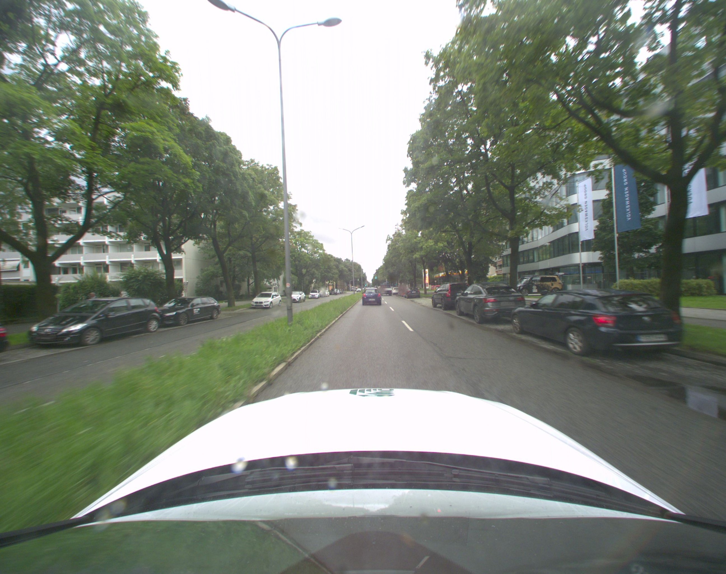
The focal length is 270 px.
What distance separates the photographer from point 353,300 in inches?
1007

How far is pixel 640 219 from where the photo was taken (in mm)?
21158

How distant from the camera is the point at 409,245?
118ft

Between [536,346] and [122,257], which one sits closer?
[536,346]

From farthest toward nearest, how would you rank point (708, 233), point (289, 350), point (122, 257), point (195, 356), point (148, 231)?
point (122, 257), point (708, 233), point (148, 231), point (289, 350), point (195, 356)

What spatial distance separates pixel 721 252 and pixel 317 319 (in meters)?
29.4

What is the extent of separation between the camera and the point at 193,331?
11.8m

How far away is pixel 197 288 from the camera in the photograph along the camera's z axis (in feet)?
120

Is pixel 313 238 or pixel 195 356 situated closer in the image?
pixel 195 356

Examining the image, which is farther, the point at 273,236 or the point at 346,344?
the point at 273,236

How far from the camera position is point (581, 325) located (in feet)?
19.2

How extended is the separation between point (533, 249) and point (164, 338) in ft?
155

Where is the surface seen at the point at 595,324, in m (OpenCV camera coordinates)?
(4.67, 0.80, 5.59)

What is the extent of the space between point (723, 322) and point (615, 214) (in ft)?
51.7

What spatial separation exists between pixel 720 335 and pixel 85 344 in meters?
17.8

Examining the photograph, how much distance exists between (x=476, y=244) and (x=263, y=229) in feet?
63.4

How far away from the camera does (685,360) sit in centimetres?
538

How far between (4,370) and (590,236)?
31962mm

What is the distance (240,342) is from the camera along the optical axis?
20.6ft

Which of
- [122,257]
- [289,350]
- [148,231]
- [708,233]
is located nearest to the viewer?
[289,350]

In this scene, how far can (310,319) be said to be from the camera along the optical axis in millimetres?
9116

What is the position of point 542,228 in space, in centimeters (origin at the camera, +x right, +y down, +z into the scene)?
(873, -281, 1362)

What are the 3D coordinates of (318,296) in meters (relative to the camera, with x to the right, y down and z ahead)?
(-9.06, 2.06, 50.13)
